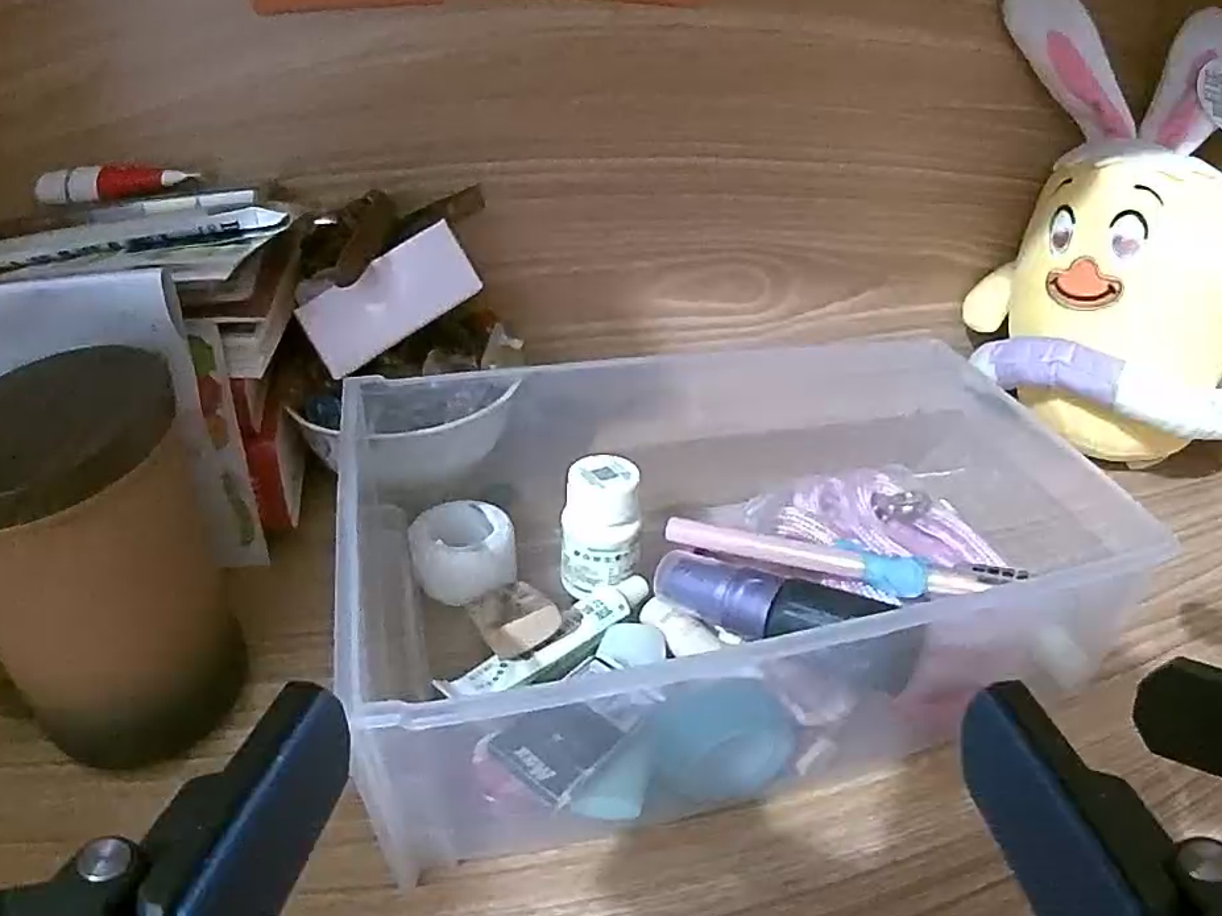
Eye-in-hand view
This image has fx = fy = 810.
- Facing the same way as the lens, would the brown mug be off to your right or left?
- left
- After rotating the image 360 degrees, does the white bottle located at <600, 525> appear to the left of the brown mug?
- no
- Suppose you list the objects from nearest to farthest relative to the camera. Is the white bottle located at <600, 525> listed later than the brown mug?
- yes
